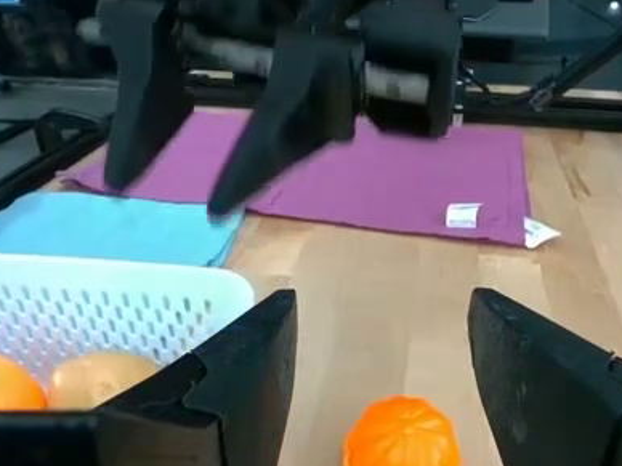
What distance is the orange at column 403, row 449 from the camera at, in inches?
9.0
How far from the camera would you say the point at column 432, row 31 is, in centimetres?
19.3
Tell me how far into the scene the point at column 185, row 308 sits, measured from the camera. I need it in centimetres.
27.0
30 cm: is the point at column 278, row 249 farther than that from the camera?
yes
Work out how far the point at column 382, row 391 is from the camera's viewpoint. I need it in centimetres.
29.9
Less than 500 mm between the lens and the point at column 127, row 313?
yes
